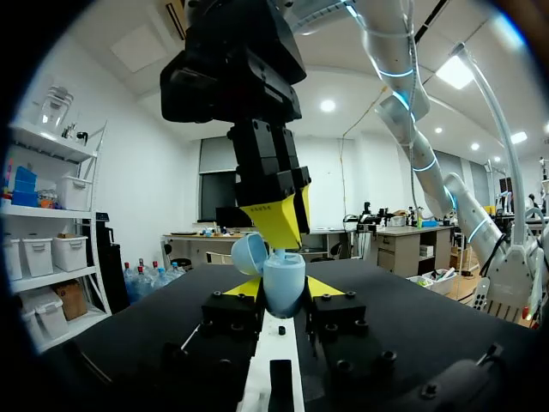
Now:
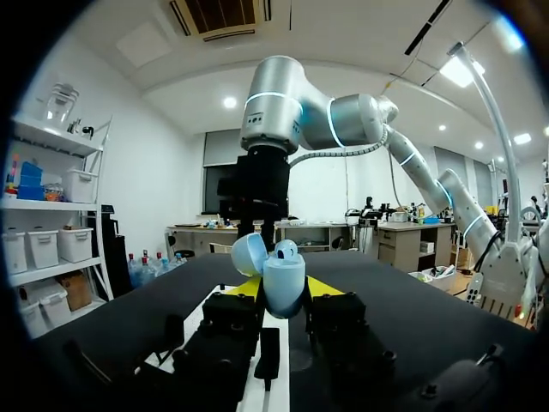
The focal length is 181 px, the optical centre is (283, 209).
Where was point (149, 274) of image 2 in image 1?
[146, 283]
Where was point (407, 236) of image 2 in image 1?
[406, 240]
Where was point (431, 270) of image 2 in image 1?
[431, 274]
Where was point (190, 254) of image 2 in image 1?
[186, 263]
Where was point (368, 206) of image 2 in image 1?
[366, 211]
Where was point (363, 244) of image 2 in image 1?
[361, 250]
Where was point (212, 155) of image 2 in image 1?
[208, 162]
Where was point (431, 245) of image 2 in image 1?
[431, 248]
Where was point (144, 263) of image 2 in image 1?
[140, 272]
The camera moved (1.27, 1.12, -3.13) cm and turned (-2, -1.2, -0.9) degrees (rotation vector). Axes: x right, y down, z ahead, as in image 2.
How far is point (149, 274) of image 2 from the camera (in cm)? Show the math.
Match in image 1: (146, 283)
Lens distortion: too large to triangulate
Estimated depth ≈ 129.2 cm
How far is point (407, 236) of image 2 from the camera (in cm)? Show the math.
Match in image 1: (406, 240)
Lens distortion: too large to triangulate
Estimated depth ≈ 153.7 cm
